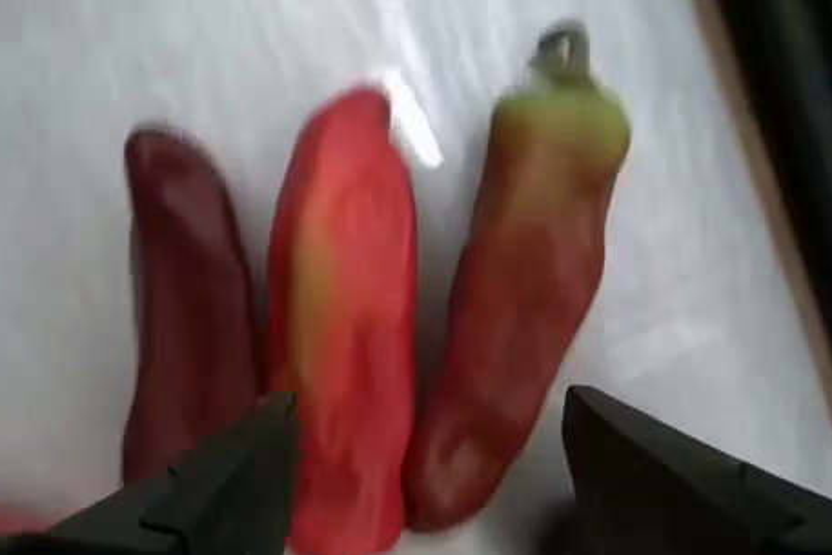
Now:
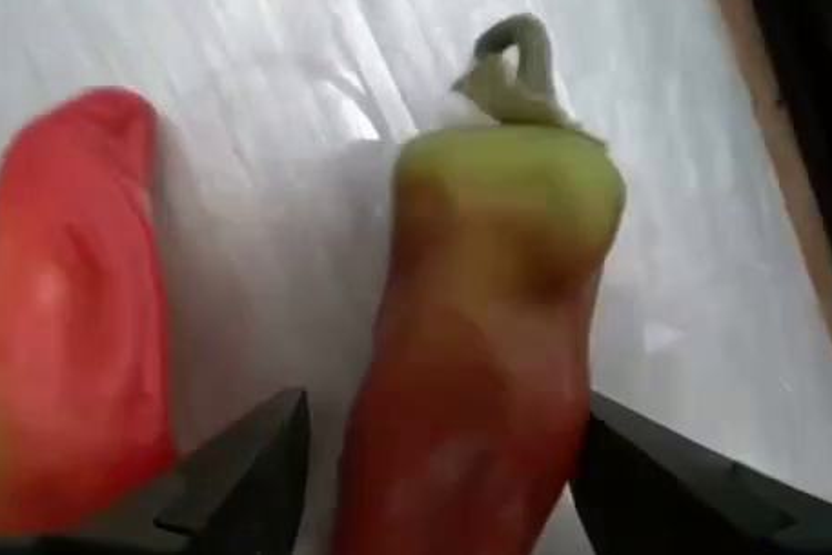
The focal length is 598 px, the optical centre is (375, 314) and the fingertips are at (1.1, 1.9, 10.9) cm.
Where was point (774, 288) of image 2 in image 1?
[744, 247]
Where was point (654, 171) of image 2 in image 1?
[659, 160]
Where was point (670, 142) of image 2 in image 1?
[673, 141]
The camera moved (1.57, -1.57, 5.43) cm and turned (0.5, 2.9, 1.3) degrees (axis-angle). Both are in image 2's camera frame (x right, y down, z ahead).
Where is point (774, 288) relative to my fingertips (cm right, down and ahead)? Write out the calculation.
Same point in image 1: (744, 247)
Lens distortion: small
Corrected for the turn = (744, 247) rotated by (-0.5, -2.9, -1.3) degrees = (702, 246)
Parallax in x = 702 − 774 = -72 px
Pixels from centre = 702 − 375 = 327 px
Depth = (focal length × move right − pixels from centre × move ahead) ÷ parallax = (598 × 1.57 − 327 × 5.43) ÷ (-72) = (938.86 − 1775.61) ÷ (-72) = -836.75 ÷ (-72) = 11.6 cm
Right of the camera = (x − centre x) × depth ÷ focal length = (774 − 375) × 11.6 ÷ 598 = 7.7 cm
Down from the camera = (y − centre y) × depth ÷ focal length = (288 − 314) × 11.6 ÷ 598 = -0.5 cm
From the fingertips = (right, down, depth) − fingertips = (7.7, -0.5, 11.6) − (1.1, 1.9, 10.9) = (6.6, -2.4, 0.7) cm
Would the fingertips close on that exact spot? no
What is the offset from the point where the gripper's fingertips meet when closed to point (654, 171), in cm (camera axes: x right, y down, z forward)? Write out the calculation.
Same point in image 1: (659, 160)
Lens distortion: small
Corrected for the turn = (659, 160) rotated by (-0.5, -2.9, -1.3) degrees = (619, 163)
Parallax in x = 619 − 654 = -35 px
Pixels from centre = 619 − 375 = 244 px
Depth = (focal length × move right − pixels from centre × move ahead) ÷ parallax = (598 × 1.57 − 244 × 5.43) ÷ (-35) = (938.86 − 1324.92) ÷ (-35) = -386.06 ÷ (-35) = 11.0 cm
Right of the camera = (x − centre x) × depth ÷ focal length = (654 − 375) × 11.0 ÷ 598 = 5.1 cm
Down from the camera = (y − centre y) × depth ÷ focal length = (171 − 314) × 11.0 ÷ 598 = -2.6 cm
From the fingertips = (right, down, depth) − fingertips = (5.1, -2.6, 11.0) − (1.1, 1.9, 10.9) = (4.0, -4.5, 0.1) cm
Would the fingertips close on that exact spot? no
